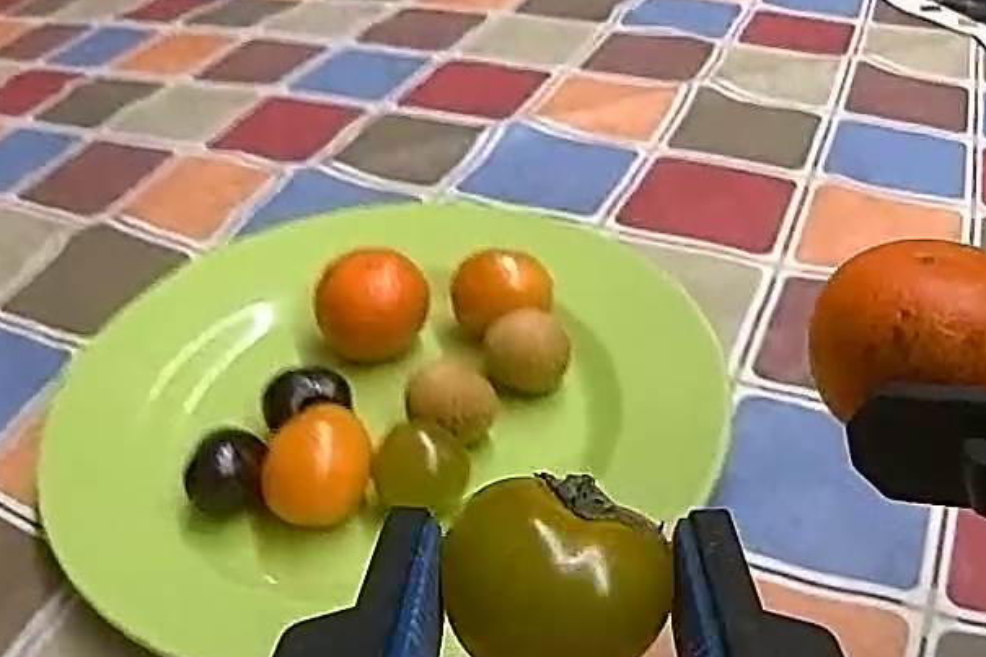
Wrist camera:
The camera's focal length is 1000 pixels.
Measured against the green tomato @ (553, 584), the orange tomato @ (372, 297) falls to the left in the image.
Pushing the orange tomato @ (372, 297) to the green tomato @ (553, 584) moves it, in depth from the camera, closer
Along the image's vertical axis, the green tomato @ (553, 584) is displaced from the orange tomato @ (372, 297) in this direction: down.
